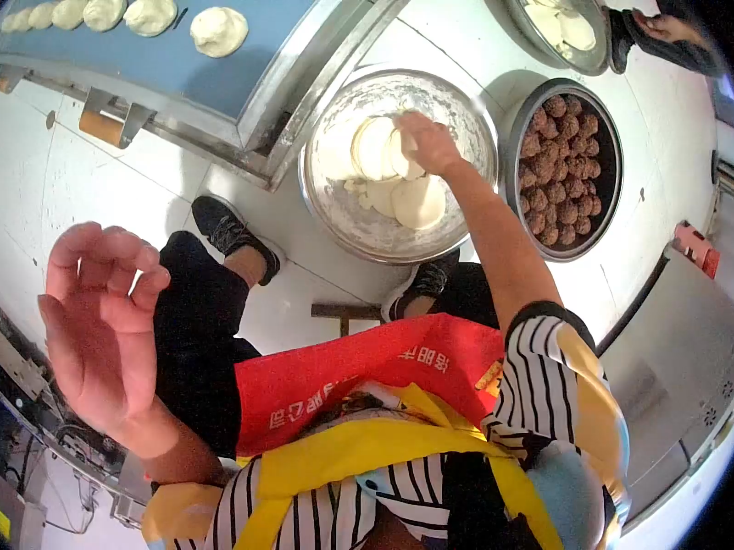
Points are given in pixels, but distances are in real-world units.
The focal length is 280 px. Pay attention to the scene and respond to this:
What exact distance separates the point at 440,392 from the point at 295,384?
0.741 feet

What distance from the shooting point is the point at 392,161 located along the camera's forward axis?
507mm

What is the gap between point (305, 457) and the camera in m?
0.217

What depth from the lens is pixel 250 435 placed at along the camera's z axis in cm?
28.0

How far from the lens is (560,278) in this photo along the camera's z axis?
29.84 inches

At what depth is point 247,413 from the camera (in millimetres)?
281

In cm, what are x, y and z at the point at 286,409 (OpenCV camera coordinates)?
(-10.5, 18.2, 33.7)

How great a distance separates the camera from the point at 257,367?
0.315m

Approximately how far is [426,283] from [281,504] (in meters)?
0.520

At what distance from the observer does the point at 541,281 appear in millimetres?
269

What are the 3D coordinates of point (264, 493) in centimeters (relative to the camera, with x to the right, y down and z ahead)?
(-8.1, 18.7, 17.2)

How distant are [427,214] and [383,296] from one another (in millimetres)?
228

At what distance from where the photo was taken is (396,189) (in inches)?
22.67

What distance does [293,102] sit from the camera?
335 millimetres

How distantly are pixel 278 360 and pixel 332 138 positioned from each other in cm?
40.6

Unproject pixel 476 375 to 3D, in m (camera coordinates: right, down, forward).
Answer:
(0.161, 0.144, 0.367)
